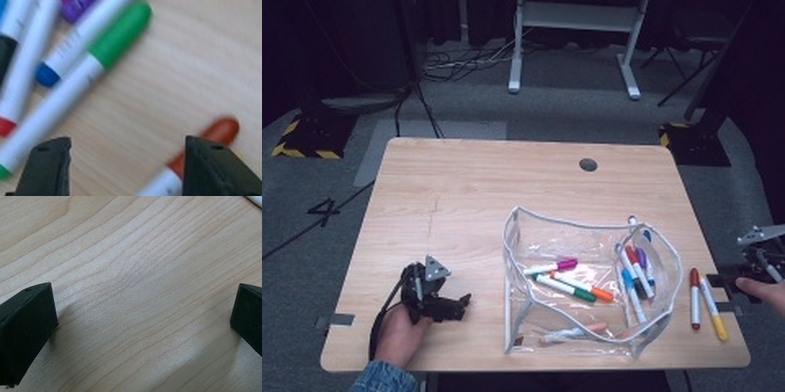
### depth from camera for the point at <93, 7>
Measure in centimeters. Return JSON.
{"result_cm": 23.7}

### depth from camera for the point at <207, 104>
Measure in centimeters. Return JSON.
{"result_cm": 23.7}

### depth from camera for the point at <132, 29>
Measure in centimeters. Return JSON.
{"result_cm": 23.3}

